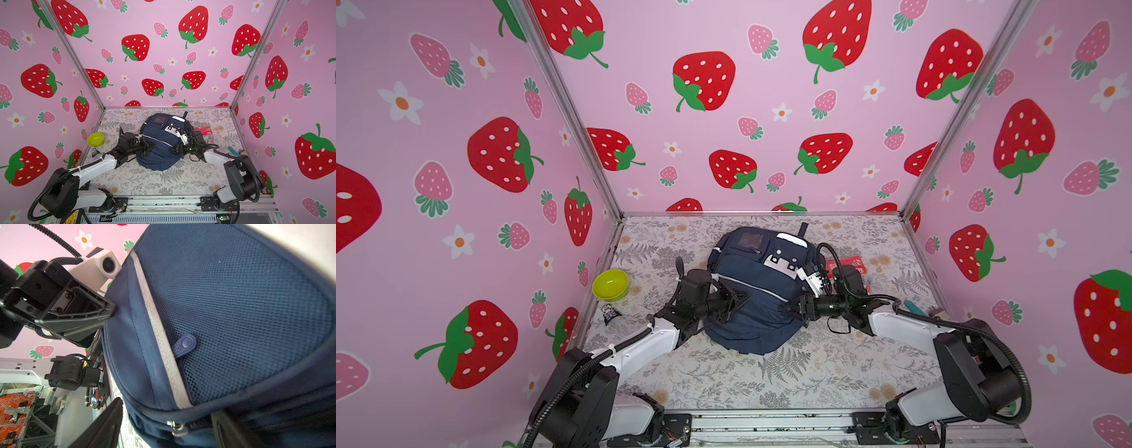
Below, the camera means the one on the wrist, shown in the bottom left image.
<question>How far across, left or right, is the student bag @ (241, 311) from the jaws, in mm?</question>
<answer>Right: 47 mm</answer>
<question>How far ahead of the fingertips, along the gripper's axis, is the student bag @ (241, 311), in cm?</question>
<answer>1.2 cm</answer>
